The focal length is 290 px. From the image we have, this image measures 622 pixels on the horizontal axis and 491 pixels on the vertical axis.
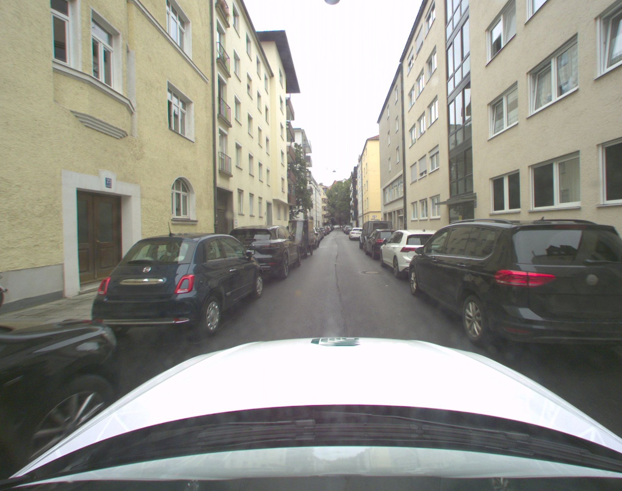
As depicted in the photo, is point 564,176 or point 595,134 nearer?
point 595,134

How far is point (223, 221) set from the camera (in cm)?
1658

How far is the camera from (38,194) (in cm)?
609

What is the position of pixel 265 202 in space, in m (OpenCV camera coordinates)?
(-3.65, -3.56, 24.62)

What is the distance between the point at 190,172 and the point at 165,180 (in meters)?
1.86

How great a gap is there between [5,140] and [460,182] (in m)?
15.7

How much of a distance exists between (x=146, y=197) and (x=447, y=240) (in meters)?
8.73

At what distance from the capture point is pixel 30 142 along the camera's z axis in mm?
5878

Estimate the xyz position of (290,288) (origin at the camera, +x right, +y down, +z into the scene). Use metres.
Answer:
(-0.48, 1.06, 7.55)

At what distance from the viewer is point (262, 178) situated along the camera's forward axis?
2388 centimetres

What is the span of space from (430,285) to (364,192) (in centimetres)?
5925

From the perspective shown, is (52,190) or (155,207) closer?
(52,190)

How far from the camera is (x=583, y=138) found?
6214mm

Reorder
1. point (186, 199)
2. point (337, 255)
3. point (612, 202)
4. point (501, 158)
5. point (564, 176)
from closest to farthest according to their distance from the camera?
point (612, 202) < point (564, 176) < point (501, 158) < point (186, 199) < point (337, 255)

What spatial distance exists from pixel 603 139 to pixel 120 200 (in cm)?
1195

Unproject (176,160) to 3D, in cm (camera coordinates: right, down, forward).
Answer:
(-489, -310, 1098)

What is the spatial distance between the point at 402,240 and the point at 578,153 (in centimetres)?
471

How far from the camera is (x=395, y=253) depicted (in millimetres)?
8825

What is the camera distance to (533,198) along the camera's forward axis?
820 cm

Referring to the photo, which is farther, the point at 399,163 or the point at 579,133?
the point at 399,163

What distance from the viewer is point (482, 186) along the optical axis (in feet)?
36.1

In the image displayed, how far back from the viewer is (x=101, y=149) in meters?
7.57

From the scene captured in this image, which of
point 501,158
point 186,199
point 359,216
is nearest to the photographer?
point 501,158
